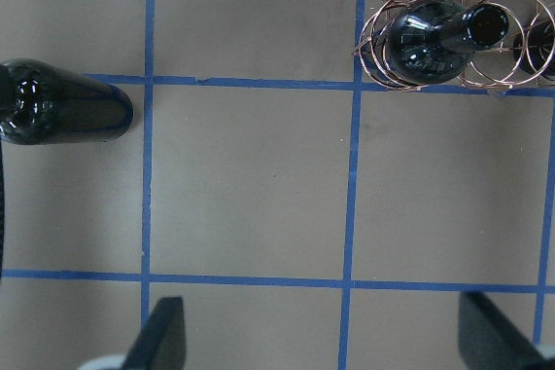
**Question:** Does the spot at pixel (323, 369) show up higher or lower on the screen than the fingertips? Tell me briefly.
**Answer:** In the image, the spot at pixel (323, 369) appears lower than the fingertips.

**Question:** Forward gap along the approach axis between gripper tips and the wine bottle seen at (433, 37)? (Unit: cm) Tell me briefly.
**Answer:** 18.6 cm in the pointing direction.

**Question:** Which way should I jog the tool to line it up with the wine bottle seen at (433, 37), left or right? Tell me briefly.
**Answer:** Right, no doubt.

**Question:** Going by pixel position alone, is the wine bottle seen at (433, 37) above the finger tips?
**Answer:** Yes.

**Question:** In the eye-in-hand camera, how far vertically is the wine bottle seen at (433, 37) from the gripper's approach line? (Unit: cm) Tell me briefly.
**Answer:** About 11.6 cm up.

